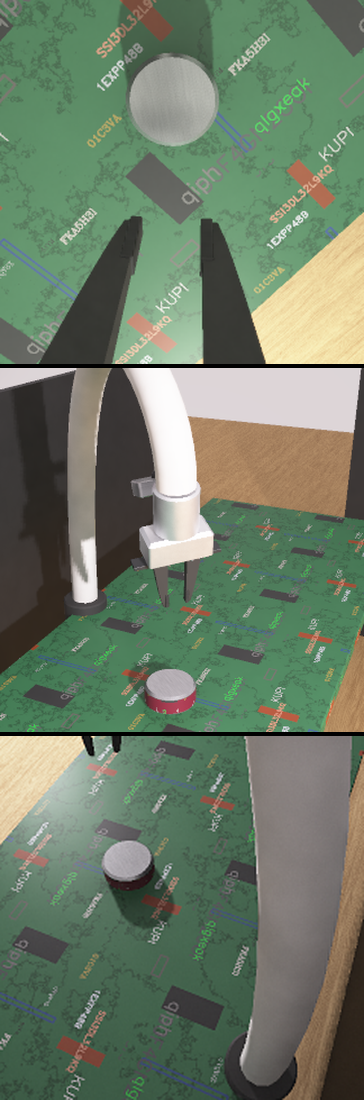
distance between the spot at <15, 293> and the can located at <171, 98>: 277 mm
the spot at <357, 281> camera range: 1148 mm
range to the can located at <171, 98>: 307 mm
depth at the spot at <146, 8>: 312 mm
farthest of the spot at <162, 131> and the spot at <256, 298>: the spot at <256, 298>
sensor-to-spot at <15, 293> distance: 405 mm
